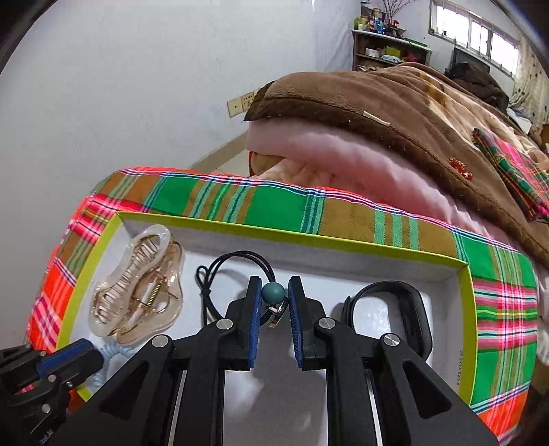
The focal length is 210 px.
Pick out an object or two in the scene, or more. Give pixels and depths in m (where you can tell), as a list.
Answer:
- white tray (464, 308)
- black cord (219, 270)
- teal bead (273, 293): 0.110 m

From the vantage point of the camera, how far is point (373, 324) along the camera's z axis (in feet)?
0.363

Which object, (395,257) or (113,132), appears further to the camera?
(113,132)

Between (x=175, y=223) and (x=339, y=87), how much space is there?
31.6cm

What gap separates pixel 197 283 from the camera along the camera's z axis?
140mm

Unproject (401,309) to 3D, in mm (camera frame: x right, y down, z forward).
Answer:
(81, 50, 107)

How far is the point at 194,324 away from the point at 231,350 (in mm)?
67

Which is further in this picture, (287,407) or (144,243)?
(144,243)

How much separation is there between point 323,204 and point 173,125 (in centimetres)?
82.9

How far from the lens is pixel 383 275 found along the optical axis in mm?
120

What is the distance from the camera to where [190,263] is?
0.491 ft

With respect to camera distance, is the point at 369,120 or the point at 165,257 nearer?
the point at 165,257

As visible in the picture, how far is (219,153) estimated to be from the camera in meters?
0.996

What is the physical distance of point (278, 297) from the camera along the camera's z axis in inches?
4.35

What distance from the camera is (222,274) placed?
14.2cm

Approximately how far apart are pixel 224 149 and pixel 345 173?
886mm

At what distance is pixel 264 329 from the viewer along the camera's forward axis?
0.387 feet

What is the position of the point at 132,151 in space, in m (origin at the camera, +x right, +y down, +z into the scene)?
(-0.540, -0.305, 0.646)
